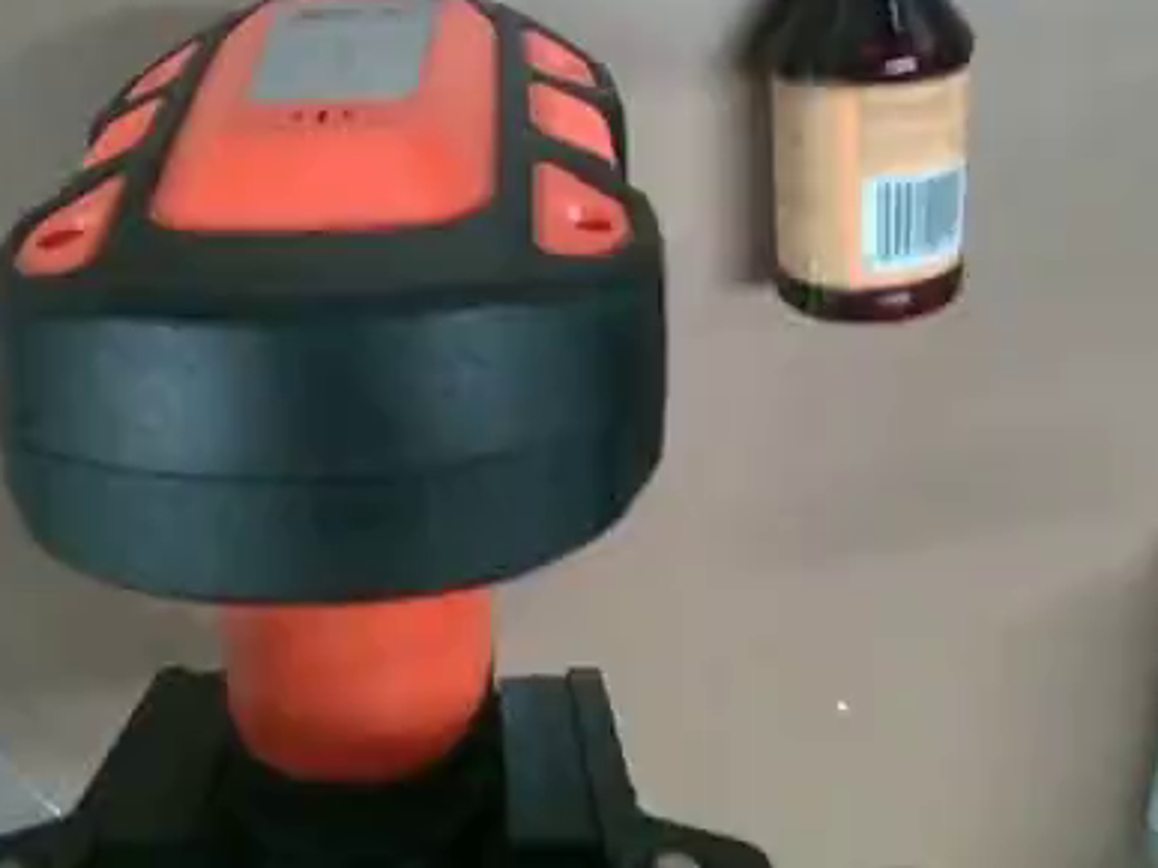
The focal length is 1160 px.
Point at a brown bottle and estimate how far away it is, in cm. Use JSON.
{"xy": [872, 58], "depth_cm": 24.8}
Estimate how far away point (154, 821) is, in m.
0.11
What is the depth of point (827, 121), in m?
0.26
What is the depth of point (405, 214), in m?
0.09
